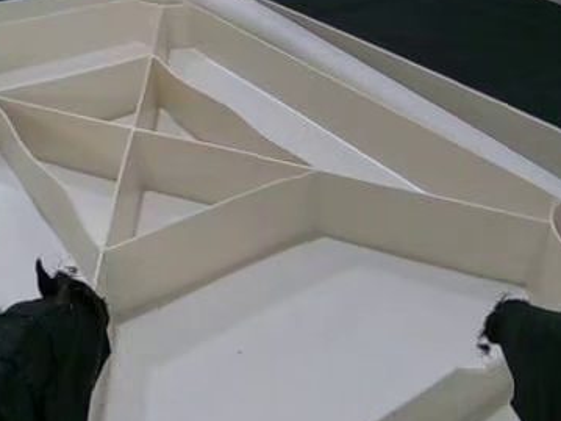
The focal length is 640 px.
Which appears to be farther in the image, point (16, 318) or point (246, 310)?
point (246, 310)

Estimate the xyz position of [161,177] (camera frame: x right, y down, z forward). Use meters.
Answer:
(-0.057, -0.015, 0.310)

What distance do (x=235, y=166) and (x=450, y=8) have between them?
0.369 meters

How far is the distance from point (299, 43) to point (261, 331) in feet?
0.724

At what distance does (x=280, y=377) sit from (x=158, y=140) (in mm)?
130

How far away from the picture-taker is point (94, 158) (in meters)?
0.325

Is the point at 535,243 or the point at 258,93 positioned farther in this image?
the point at 258,93

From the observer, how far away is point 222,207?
258mm

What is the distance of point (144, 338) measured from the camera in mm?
241

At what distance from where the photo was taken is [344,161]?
13.88 inches

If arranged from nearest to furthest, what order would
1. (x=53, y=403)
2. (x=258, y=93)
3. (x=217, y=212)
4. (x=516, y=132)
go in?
(x=53, y=403) < (x=217, y=212) < (x=516, y=132) < (x=258, y=93)

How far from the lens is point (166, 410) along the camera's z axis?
0.705ft

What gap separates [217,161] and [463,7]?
375 mm

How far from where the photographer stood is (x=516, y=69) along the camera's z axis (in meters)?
0.468

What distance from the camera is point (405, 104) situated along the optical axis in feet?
1.137

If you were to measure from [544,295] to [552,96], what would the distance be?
0.219 metres

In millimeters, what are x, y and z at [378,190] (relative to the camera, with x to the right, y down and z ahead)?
(42, -8, 273)

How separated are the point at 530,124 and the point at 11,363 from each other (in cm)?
29.7

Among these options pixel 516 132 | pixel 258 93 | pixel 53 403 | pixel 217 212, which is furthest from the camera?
pixel 258 93

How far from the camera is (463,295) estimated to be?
0.876ft

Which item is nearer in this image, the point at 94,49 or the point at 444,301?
the point at 444,301

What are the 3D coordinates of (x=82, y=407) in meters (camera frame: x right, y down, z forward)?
(-0.029, 0.029, 0.092)

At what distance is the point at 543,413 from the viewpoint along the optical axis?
0.088 m
